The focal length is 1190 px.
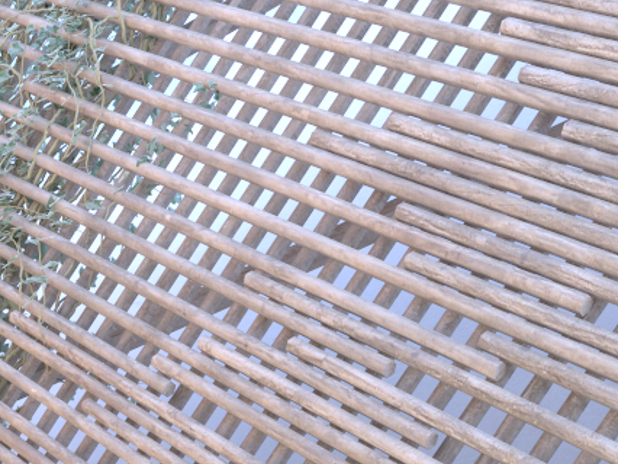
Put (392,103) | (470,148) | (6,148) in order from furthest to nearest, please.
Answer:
(6,148)
(392,103)
(470,148)

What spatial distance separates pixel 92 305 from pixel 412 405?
891 mm

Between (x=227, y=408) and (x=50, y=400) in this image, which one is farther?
(x=50, y=400)

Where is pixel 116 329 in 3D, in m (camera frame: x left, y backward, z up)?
(0.44, -2.79, -0.21)

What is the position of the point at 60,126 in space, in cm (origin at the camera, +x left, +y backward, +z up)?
(61, -311, 24)

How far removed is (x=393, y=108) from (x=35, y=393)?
96cm

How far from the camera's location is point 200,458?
2.32 metres

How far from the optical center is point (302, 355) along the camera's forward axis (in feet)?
7.66

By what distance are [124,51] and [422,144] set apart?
961 millimetres

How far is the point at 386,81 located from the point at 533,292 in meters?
0.71

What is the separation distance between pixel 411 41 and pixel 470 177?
17.5 inches

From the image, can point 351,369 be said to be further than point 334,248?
No

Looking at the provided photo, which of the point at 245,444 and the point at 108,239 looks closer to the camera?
the point at 245,444

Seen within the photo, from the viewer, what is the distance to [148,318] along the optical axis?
2713mm

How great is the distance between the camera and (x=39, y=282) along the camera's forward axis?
2677 mm

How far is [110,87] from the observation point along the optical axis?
3083mm

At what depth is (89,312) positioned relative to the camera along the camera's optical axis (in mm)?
2802

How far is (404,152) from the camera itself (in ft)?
8.17

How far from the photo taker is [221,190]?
278 cm

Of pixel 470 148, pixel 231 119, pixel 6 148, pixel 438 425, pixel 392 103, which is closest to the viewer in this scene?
pixel 438 425

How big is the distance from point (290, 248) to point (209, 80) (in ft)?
1.54

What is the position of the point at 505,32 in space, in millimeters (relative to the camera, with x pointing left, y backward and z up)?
(-361, -2517, 345)

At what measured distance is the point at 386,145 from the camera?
8.26ft
